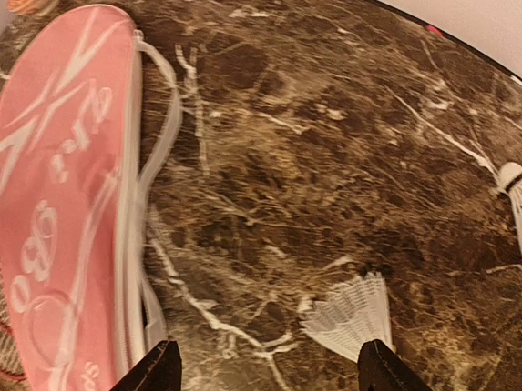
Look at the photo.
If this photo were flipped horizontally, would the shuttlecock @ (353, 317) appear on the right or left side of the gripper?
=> left
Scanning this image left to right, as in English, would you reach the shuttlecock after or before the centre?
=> after
